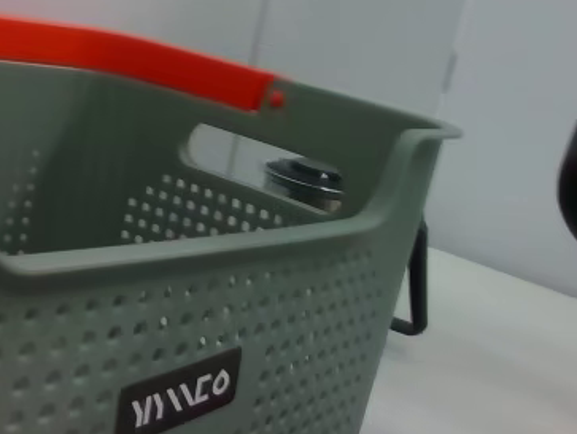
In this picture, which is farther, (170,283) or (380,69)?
(380,69)

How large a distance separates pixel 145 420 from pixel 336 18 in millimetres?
571

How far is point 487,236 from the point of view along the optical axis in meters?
1.021

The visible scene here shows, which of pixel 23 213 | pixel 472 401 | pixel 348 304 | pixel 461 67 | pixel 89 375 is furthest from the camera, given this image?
pixel 461 67

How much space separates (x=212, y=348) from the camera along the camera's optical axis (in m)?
0.327

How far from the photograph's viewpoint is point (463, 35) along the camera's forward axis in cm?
103.3

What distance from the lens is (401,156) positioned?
38.9 cm

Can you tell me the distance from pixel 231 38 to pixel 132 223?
7.92 inches

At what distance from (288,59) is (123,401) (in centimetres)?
52.0

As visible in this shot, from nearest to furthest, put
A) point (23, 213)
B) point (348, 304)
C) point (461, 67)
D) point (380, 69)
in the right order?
point (348, 304) < point (23, 213) < point (380, 69) < point (461, 67)

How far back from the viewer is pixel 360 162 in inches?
19.04

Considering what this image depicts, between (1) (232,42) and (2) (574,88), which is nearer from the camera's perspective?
(1) (232,42)

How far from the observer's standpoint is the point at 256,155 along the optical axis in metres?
0.773

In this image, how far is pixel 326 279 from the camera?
0.378 m

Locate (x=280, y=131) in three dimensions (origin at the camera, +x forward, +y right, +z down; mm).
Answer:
(519, -4, -46)

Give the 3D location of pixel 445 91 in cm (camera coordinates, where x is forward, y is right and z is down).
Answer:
(104.6, 17.0, -13.6)

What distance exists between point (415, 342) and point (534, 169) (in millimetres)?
334

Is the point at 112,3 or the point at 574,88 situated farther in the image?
the point at 574,88

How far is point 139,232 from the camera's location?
57.2 cm

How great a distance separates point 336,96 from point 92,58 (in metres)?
0.157

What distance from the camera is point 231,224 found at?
0.541 meters

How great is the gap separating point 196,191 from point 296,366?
0.644 feet

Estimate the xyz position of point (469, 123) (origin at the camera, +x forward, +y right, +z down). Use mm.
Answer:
(1036, 193, -100)
